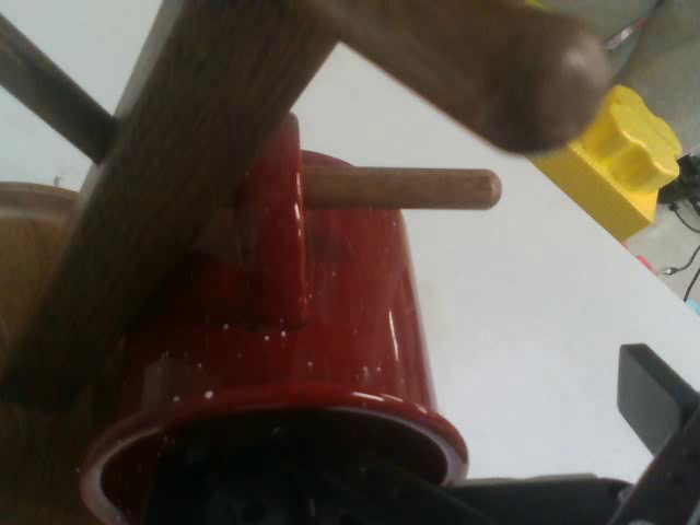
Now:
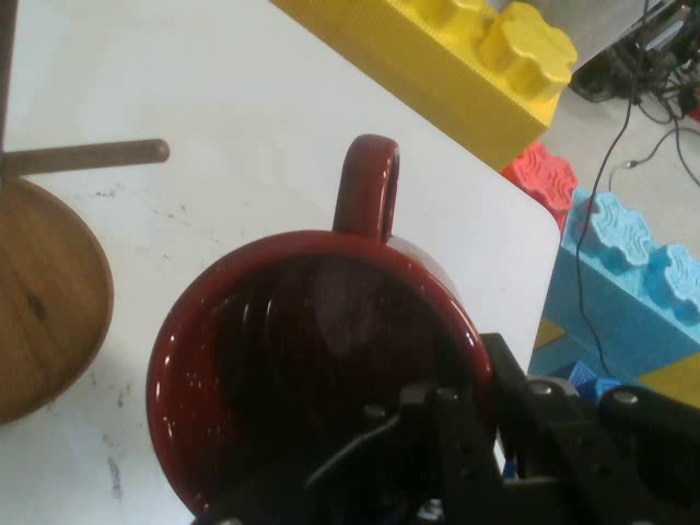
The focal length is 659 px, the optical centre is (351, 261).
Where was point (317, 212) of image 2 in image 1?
[469, 298]
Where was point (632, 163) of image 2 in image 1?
[672, 270]
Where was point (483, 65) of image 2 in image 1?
[585, 148]
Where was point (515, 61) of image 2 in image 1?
[624, 147]
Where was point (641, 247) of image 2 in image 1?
out of view
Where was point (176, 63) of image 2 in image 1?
[308, 100]
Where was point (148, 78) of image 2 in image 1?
hidden
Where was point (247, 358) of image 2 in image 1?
out of view
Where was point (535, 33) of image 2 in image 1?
[641, 120]
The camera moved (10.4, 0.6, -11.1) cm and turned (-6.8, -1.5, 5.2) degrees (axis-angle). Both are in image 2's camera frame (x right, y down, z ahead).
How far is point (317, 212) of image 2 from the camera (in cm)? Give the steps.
Same point in image 1: (469, 298)
Lens distortion: small
Without the rotation = (469, 298) rotated by (6.8, 1.5, -5.2) degrees = (486, 208)
Parallax in x = 486 - 317 = 169 px
Pixels from centre = 486 - 351 = 135 px
Depth = (focal length * move right - pixels from centre * move ahead) / parallax = (659 * 10.4 - 135 * (-11.1)) / 169 = (6853.6 - (-1498.5)) / 169 = 8352.1 / 169 = 49.4 cm
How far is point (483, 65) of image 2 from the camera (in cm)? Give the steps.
Same point in image 1: (585, 148)
Lens distortion: small
Without the rotation = (585, 148) rotated by (6.8, 1.5, -5.2) degrees = (597, 41)
Parallax in x = 597 - 483 = 114 px
Pixels from centre = 597 - 351 = 246 px
Depth = (focal length * move right - pixels from centre * move ahead) / parallax = (659 * 10.4 - 246 * (-11.1)) / 114 = (6853.6 - (-2730.6)) / 114 = 9584.2 / 114 = 84.1 cm
